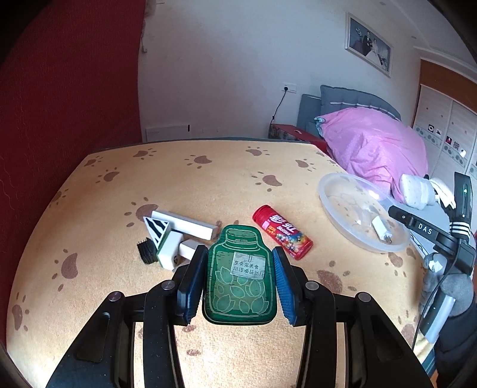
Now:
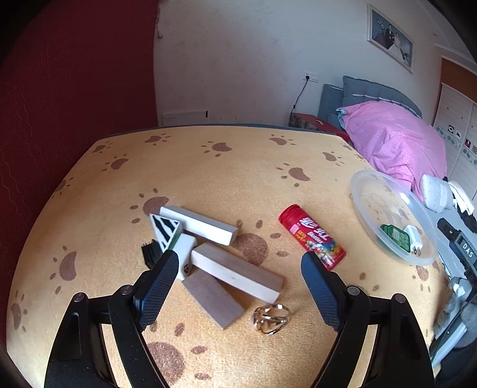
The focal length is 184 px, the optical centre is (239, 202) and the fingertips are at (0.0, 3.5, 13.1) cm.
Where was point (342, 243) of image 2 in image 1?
[311, 236]
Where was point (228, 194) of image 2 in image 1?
[209, 200]
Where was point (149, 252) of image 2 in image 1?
[145, 248]
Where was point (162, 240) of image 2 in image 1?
[155, 237]
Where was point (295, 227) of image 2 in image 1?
[266, 223]
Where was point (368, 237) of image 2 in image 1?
[337, 231]
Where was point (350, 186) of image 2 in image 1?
[318, 188]
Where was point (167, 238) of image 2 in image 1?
[159, 235]
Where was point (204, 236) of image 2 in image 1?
[189, 233]
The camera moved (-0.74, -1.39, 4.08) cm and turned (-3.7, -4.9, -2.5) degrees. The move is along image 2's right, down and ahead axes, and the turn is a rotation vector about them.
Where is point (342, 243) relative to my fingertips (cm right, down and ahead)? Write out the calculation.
Same point in image 1: (311, 236)
Lens distortion: too large to triangulate
Estimated depth ≈ 21.2 cm
Right of the camera ≈ 13.6 cm
Down from the camera ≈ 5.3 cm
From the fingertips = (right, down, depth) − fingertips = (13.6, 5.3, 21.2) − (0.0, 3.5, 13.1) = (13.6, 1.8, 8.1) cm
Between the fingers? no
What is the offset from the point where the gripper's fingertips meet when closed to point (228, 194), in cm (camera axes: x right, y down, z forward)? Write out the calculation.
Same point in image 1: (209, 200)
Lens distortion: small
Corrected for the turn = (209, 200) rotated by (3.7, 4.9, 2.5) degrees = (225, 187)
Shift in y = 187 − 194 = -7 px, too small to triangulate
Estimated depth ≈ 26.3 cm
Right of the camera = (x − centre x) × depth ÷ focal length = (228 − 239) × 26.3 ÷ 184 = -1.6 cm
Down from the camera = (y − centre y) × depth ÷ focal length = (194 − 202) × 26.3 ÷ 184 = -1.1 cm
From the fingertips = (right, down, depth) − fingertips = (-1.6, -1.1, 26.3) − (0.0, 3.5, 13.1) = (-1.6, -4.6, 13.2) cm
Between the fingers? no
